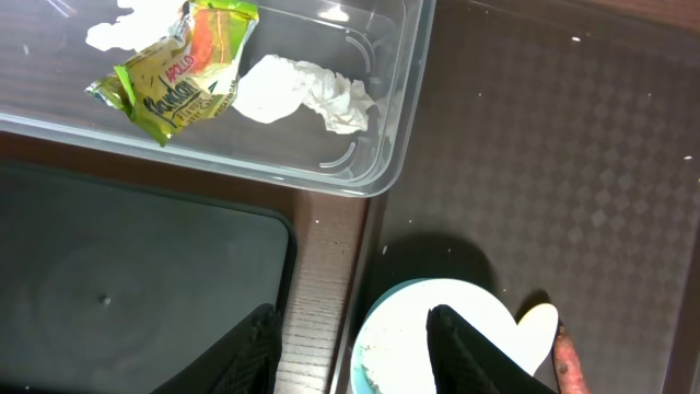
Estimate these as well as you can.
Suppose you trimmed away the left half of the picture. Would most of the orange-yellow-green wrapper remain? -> no
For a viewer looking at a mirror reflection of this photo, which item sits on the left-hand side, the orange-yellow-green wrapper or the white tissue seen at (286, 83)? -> the white tissue
